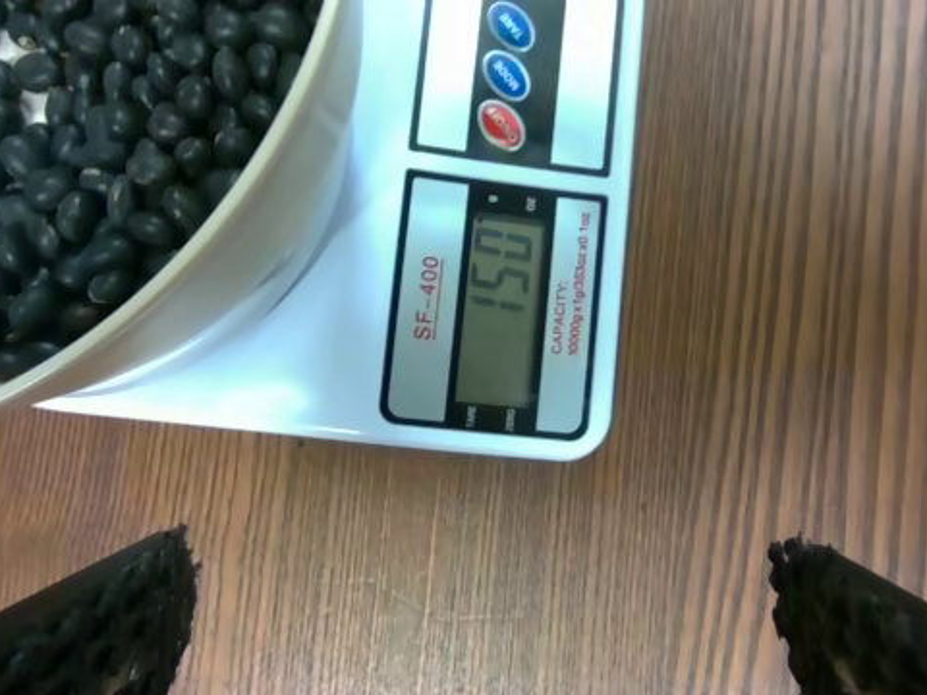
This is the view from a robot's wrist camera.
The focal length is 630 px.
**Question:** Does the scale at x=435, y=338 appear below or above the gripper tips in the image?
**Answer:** Above

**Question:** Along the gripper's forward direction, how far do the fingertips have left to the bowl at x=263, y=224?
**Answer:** 0.027 metres

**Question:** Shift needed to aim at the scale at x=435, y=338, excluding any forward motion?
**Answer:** 0.017 metres left, then 0.001 metres up

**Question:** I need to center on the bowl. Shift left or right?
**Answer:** Left

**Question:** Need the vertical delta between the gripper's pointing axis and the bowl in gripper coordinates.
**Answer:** 0.046 metres up

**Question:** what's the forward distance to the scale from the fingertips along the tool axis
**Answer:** 0.080 metres

